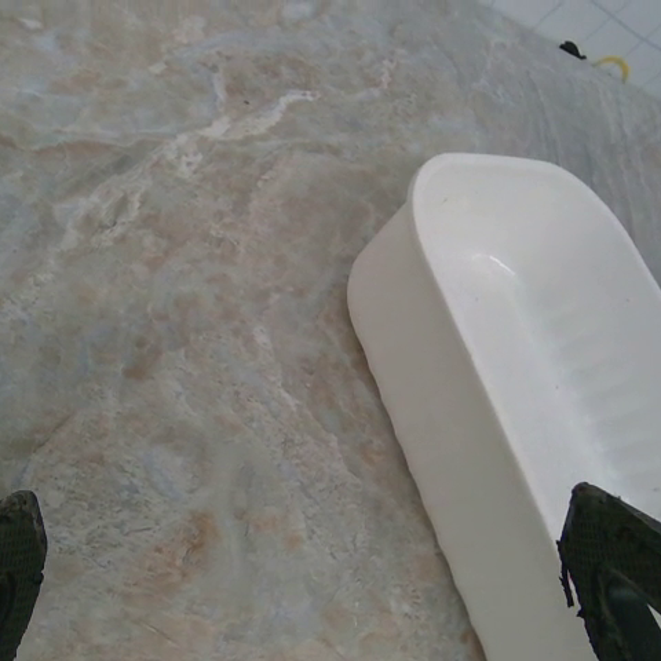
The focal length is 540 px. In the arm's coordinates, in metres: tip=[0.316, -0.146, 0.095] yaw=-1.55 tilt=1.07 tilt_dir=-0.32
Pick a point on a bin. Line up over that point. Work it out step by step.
Bin: at (573, 400)
Spot straight below the gripper: (149, 563)
Error right in the image ≈ 0.227 m
Error up in the image ≈ 0.092 m
Image right, in the arm's axes = (cos(yaw), sin(yaw)) = (cos(-1.55), sin(-1.55)) = (0.021, -1.000)
Image up, in the arm's axes = (-sin(yaw), cos(yaw)) = (1.000, 0.021)
Move = error right × image right + error up × image up = 0.227 × (0.021, -1.000) + 0.092 × (1.000, 0.021) = (0.097, -0.225) m
Goal = tip + move = (0.316, -0.146) + (0.097, -0.225) = (0.413, -0.371) m
Length of the move = √(0.097² + (-0.225)²) = 0.245 m
Already lined up (within 0.02 m)? 0.245 ≥ 0.02, so no
